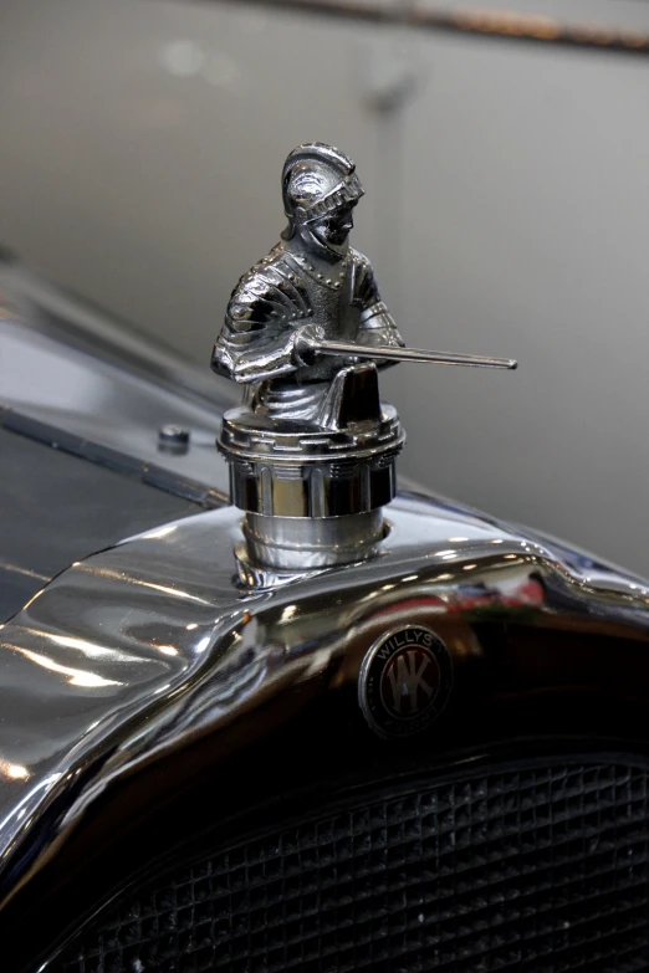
For a 80 millimetres opening, is the knight figure narrow enough?
[A] Yes
[B] No
[A]
Could a parallel gripper set to 90 millimetres close around the round enamel badge?
[A] No
[B] Yes
[B]
How wide do my fingers need to spread to hold the chrome knight hood ornament?
[A] 58 millimetres
[B] 29 millimetres
[C] 117 millimetres
[C]
What's the physical length of the chrome lance?
[A] 184 millimetres
[B] 85 millimetres
[B]
Which is larger when measured along its greatest length, the chrome base or the knight figure?
[A] the chrome base
[B] the knight figure
[B]
Report the longest visible dimension of the chrome knight hood ornament.
[A] 166 millimetres
[B] 90 millimetres
[A]
Work out how far the chrome lance is from the camera's viewpoint.
[A] 421 millimetres
[B] 783 millimetres
[C] 226 millimetres
[D] 1458 millimetres
[B]
